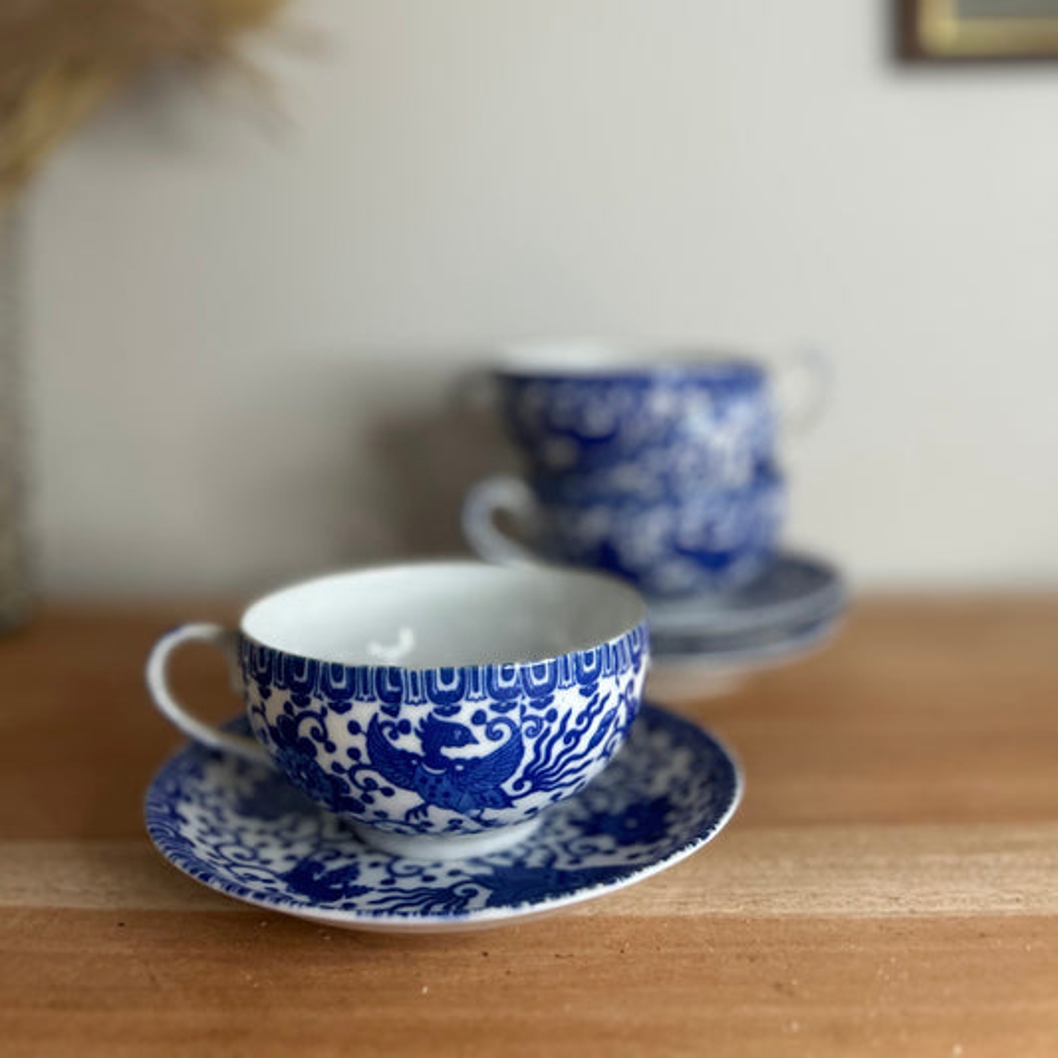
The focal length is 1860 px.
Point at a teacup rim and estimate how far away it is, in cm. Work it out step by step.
Location: (457, 562)
Endpoints: (239, 622), (648, 610)
Span in the image = √((648 − 239)² + (622 − 610)²) = 409 px
Physical span ≈ 10.7 cm
Distance from the camera = focal length × physical span / span in the image = 1860 × 10.7 / 409 = 48.7 cm
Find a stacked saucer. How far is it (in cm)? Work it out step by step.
Location: (745, 628)
Endpoints: (652, 669), (844, 582)
Span in the image = √((844 − 652)² + (669 − 582)²) = 211 px
Physical span ≈ 6.6 cm
Distance from the camera = focal length × physical span / span in the image = 1860 × 6.6 / 211 = 58.2 cm
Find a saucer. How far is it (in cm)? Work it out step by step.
Location: (443, 894)
Endpoints: (163, 852), (729, 816)
Span in the image = √((729 − 163)² + (852 − 816)²) = 567 px
Physical span ≈ 13.9 cm
Distance from the camera = focal length × physical span / span in the image = 1860 × 13.9 / 567 = 45.6 cm
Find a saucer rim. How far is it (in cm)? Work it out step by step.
Location: (477, 914)
Endpoints: (173, 866), (739, 806)
Span in the image = √((739 − 173)² + (866 − 806)²) = 569 px
Physical span ≈ 12.4 cm
Distance from the camera = focal length × physical span / span in the image = 1860 × 12.4 / 569 = 40.5 cm
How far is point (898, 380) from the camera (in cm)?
67.3
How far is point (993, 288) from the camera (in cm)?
66.4
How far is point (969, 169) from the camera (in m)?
0.654
